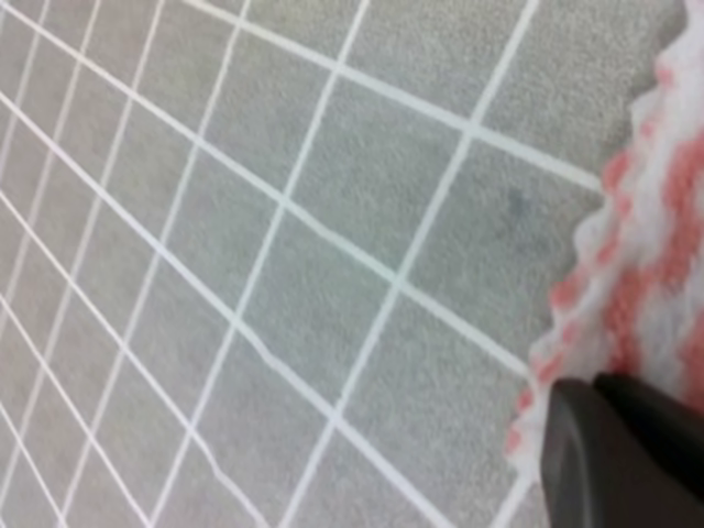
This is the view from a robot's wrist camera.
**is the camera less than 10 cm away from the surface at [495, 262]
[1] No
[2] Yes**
[1]

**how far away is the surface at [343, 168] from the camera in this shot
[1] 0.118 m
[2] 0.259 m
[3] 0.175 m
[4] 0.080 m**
[3]

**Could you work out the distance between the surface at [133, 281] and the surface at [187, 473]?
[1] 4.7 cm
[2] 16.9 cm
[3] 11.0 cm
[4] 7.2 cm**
[4]

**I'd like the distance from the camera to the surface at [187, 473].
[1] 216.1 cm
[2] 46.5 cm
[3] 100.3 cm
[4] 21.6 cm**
[4]

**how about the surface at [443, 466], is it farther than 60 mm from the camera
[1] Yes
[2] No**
[1]

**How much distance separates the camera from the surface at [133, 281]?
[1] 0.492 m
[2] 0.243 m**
[2]

